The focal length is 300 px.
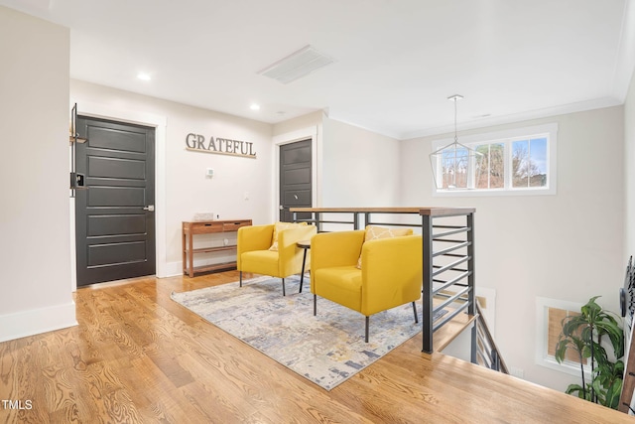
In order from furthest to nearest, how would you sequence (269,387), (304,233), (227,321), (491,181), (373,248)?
1. (491,181)
2. (304,233)
3. (227,321)
4. (373,248)
5. (269,387)

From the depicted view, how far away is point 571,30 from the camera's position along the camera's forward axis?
2.57 meters

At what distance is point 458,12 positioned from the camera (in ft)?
7.77

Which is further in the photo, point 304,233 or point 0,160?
point 304,233

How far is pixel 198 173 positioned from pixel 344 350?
11.7ft

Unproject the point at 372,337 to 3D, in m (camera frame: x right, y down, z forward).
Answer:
(0.42, 0.94, 2.27)

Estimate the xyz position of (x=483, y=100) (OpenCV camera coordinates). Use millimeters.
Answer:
(2377, -1590, 4301)

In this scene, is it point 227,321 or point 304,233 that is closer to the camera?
point 227,321

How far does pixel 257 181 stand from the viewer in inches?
210

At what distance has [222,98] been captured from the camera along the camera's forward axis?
14.0 feet

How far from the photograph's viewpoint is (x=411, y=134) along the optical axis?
630cm

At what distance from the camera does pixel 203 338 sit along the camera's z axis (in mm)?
2281

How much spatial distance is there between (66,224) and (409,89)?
13.1ft

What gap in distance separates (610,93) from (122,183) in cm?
655

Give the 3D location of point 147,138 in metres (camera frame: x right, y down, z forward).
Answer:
(-2.36, -1.02, 4.17)

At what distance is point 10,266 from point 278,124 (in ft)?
13.4

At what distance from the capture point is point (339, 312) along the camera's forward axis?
278 cm

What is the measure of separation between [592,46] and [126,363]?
4.63m

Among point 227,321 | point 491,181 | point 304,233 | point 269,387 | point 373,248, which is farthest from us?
point 491,181

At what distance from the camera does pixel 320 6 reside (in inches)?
90.7

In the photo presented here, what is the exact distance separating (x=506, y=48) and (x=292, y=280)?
3.39 metres

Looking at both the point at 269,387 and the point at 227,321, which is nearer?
the point at 269,387

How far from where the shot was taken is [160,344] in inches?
85.7
